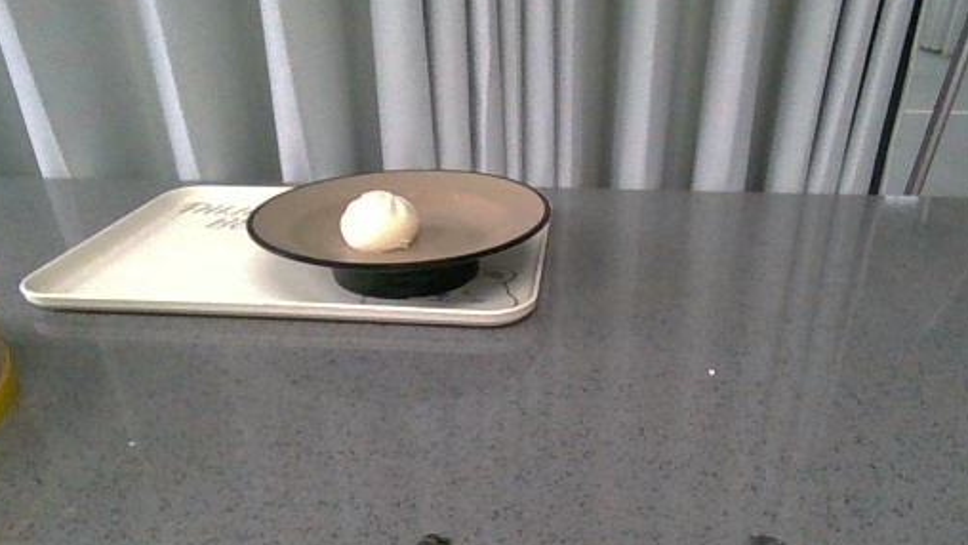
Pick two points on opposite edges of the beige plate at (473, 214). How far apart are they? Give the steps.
True size: about 21.8 cm
Edge pixels: (248, 221), (545, 221)
Apparent size = 545 - 248 = 297 px
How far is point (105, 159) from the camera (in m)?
0.840
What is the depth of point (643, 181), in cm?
80.5
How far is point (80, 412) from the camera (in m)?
0.428
